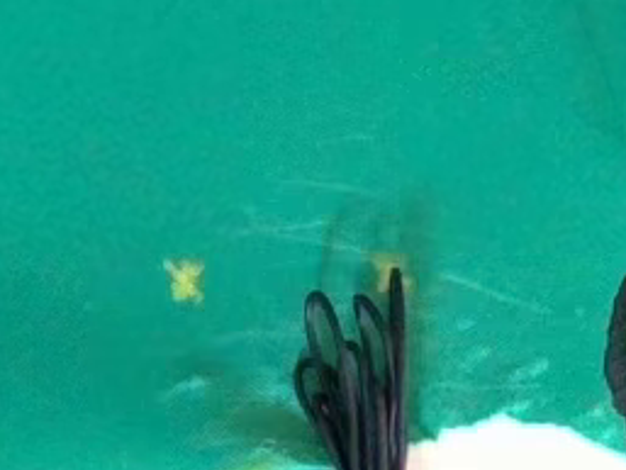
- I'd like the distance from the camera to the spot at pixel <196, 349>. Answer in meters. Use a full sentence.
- The distance between the camera and the spot at pixel <196, 349> comes out to 0.337 meters.
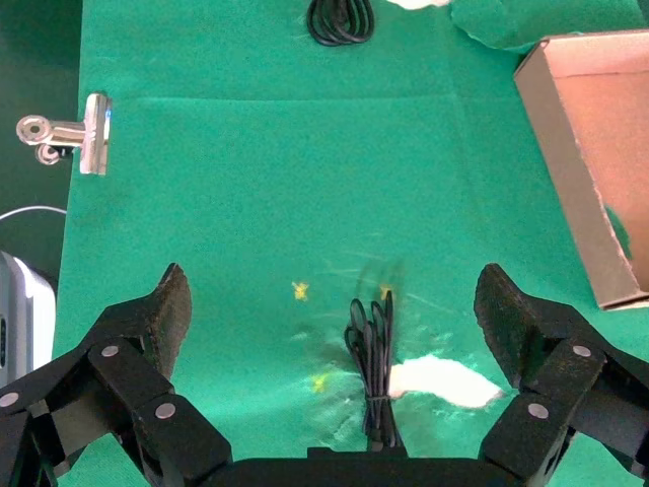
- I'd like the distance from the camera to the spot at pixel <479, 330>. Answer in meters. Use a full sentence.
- The distance between the camera and the spot at pixel <479, 330> comes out to 0.352 meters.
